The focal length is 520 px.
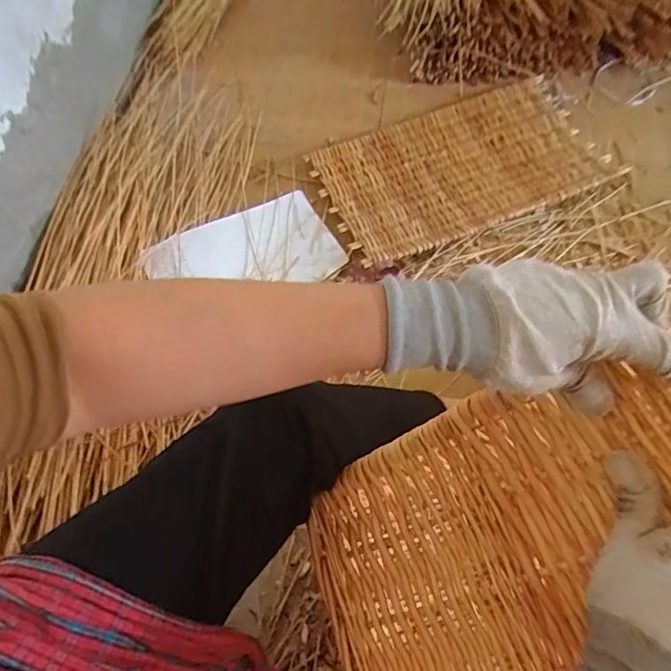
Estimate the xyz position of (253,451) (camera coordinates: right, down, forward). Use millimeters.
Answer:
(-66, 93, 413)

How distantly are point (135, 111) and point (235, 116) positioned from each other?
214 mm

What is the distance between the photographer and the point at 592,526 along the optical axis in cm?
34.2

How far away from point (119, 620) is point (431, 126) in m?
1.004

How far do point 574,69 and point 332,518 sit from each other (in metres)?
1.148

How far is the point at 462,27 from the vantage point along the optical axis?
41.70 inches

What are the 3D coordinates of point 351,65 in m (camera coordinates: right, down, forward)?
(0.038, -0.623, 1.193)

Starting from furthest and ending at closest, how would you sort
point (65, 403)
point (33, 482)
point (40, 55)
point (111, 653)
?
1. point (40, 55)
2. point (33, 482)
3. point (111, 653)
4. point (65, 403)

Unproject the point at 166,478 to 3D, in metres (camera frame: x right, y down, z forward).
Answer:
(-0.142, 0.120, 0.433)

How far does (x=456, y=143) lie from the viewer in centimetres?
105.9

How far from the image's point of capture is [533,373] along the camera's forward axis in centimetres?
29.8

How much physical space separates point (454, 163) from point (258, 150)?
16.53 inches

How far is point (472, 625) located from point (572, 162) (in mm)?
907

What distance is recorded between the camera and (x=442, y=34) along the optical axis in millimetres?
1073

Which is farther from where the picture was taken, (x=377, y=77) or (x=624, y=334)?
(x=377, y=77)

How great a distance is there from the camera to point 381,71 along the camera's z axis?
1173mm

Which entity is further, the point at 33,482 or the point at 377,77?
the point at 377,77

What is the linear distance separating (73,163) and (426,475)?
938mm

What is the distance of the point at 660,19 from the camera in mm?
1002

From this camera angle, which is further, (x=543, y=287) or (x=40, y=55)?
(x=40, y=55)

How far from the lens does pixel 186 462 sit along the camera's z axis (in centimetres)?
42.9

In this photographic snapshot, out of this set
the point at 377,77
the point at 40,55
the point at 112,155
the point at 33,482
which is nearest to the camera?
the point at 33,482

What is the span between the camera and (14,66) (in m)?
0.831
